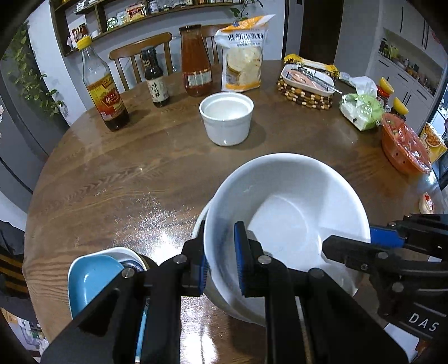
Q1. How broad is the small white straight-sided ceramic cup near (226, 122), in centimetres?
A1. Approximately 7.8 cm.

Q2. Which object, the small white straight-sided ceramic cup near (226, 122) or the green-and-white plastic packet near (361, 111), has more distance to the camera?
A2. Farther: the green-and-white plastic packet

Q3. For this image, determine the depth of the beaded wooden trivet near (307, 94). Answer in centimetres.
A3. Maybe 34.1 cm.

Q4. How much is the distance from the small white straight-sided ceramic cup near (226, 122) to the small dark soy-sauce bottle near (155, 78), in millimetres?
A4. Straight line: 230 mm.

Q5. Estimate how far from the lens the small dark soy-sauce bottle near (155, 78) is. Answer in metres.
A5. 0.311 m.

